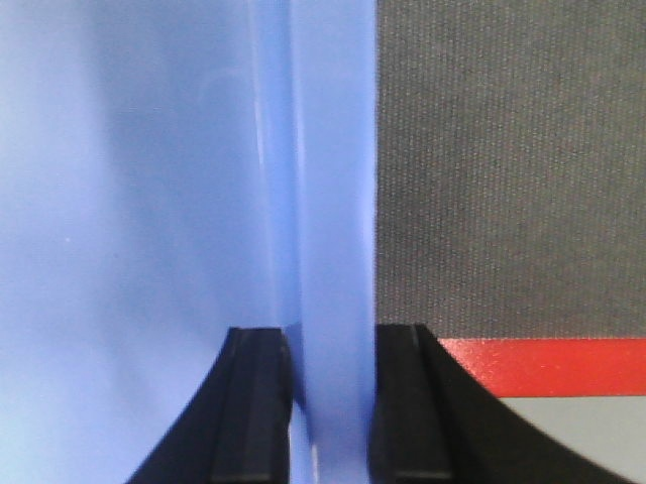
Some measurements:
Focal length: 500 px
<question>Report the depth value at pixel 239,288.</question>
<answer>0.146m.</answer>
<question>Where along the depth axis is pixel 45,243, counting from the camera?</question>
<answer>0.141m.</answer>
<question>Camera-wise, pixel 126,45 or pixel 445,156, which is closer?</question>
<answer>Pixel 126,45.</answer>
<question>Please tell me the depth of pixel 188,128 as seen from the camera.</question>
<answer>0.133m.</answer>
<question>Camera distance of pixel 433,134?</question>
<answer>0.189m.</answer>
